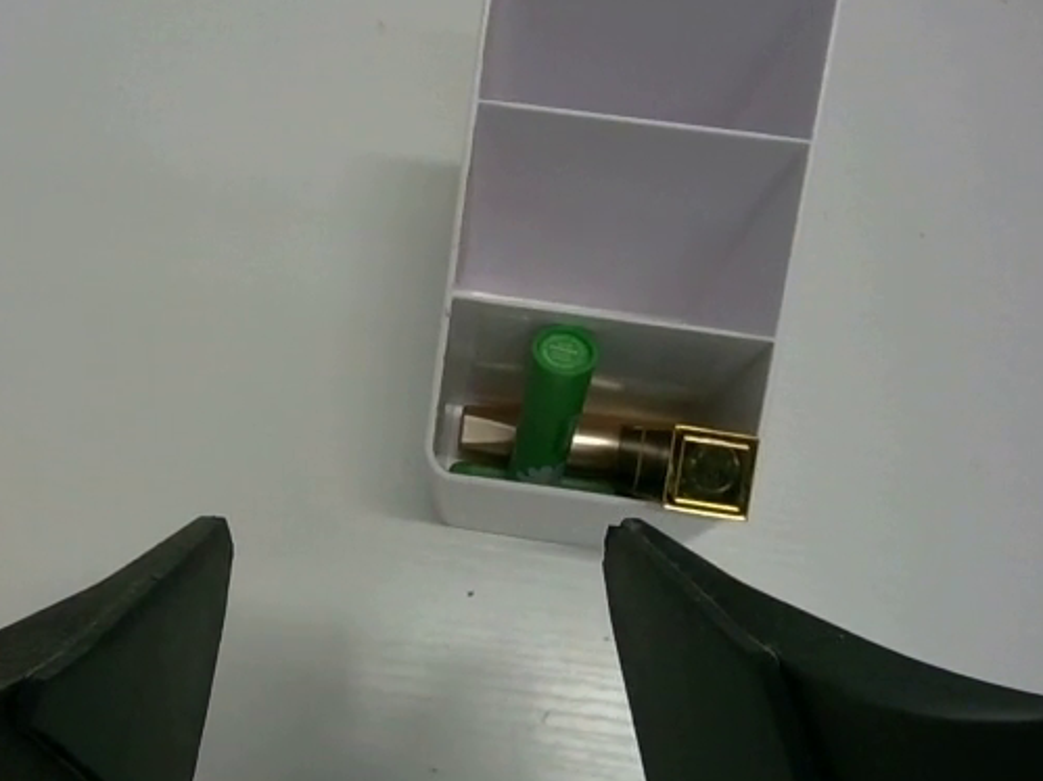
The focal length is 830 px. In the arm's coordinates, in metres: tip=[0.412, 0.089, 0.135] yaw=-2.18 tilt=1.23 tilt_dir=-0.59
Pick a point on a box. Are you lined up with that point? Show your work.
Box: pixel (651, 180)
Where the gripper would land if lowered straight down: (437, 636)
Offset right in the picture ≈ 0.068 m
Offset up in the picture ≈ 0.124 m
Picture right, in the arm's axes = (cos(yaw), sin(yaw)) = (cos(-2.18), sin(-2.18)) = (-0.572, -0.820)
Picture up, in the arm's axes = (-sin(yaw), cos(yaw)) = (0.820, -0.572)
Move = offset right × picture right + offset up × picture up = 0.068 × (-0.572, -0.820) + 0.124 × (0.820, -0.572) = (0.063, -0.127) m
Target = tip + move = (0.412, 0.089) + (0.063, -0.127) = (0.475, -0.038) m
Length of the move = √(0.063² + (-0.127)²) = 0.142 m
Lined up (within 0.02 m)? 0.142 ≥ 0.02, so no
